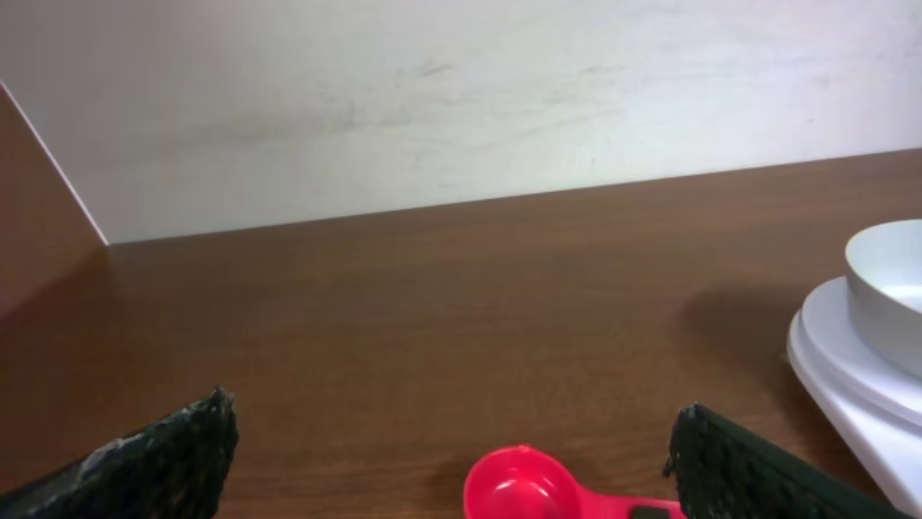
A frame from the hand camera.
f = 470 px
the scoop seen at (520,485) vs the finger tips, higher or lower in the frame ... lower
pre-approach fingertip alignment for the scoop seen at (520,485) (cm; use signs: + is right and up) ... [3, -14]
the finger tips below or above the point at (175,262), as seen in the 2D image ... below
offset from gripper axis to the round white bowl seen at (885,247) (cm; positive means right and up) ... [26, -5]
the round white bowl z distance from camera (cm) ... 29
